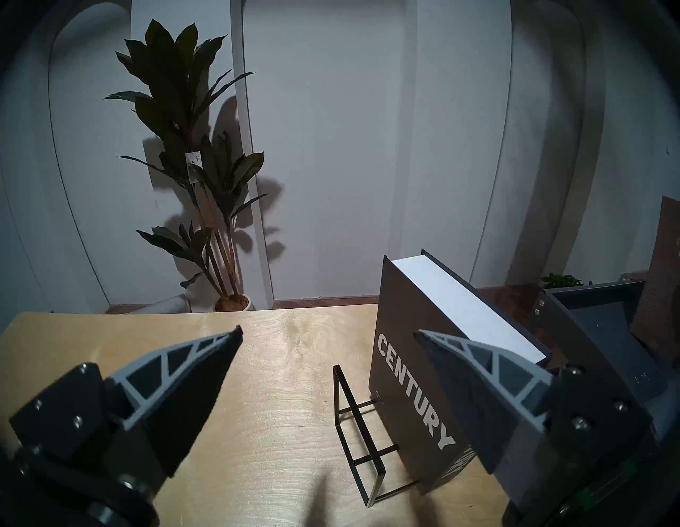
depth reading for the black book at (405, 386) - 25.9 cm
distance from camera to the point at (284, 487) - 28.0 cm
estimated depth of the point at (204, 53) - 76.8 cm
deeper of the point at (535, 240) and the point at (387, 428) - The point at (535, 240)
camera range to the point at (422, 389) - 22.5 cm
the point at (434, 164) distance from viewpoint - 125.4 cm
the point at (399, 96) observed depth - 124.4 cm
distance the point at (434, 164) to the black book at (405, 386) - 124.7 cm
